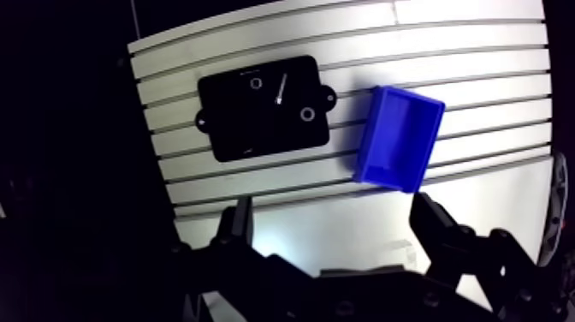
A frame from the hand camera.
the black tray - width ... 152 mm.
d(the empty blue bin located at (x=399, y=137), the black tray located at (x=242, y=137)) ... 269 mm.
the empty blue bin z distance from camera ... 538 mm.
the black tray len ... 242 mm.
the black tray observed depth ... 553 mm.
